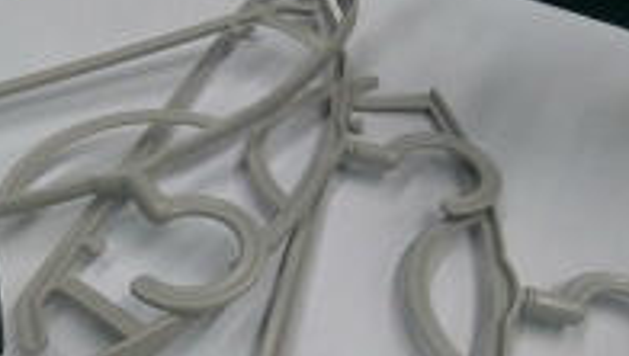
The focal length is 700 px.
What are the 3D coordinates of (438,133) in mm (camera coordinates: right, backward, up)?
(76, -441, 28)

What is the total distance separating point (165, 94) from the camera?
0.42 meters

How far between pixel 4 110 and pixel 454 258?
0.855 feet

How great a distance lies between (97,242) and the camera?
0.32 metres

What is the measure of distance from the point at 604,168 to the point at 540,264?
106 millimetres

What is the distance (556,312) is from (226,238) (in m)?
0.16

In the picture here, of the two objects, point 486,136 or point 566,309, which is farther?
point 486,136

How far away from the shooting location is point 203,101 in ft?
1.40

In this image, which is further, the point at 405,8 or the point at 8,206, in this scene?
the point at 405,8

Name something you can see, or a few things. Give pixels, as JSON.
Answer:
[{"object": "hangers", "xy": [197, 261]}]

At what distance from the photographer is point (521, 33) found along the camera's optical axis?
0.56m

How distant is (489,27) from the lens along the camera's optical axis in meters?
0.55

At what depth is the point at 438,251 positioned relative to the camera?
0.36 metres

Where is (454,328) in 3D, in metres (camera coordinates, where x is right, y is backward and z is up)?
(0.063, -0.322, -0.069)

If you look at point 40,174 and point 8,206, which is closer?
point 8,206

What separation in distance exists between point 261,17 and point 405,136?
0.17 m

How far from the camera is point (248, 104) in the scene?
0.43 m

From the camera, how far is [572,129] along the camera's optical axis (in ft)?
1.52
